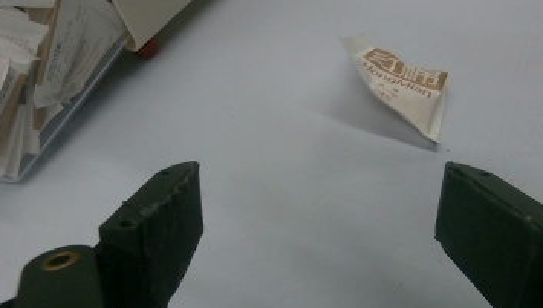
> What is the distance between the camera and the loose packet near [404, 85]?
Approx. 163 mm
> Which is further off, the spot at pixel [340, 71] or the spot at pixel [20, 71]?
The spot at pixel [340, 71]
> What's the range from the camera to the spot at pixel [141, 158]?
Approx. 177 mm
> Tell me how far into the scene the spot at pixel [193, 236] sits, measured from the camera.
Approx. 91 mm
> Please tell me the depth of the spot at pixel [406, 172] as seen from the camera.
Approx. 149 mm
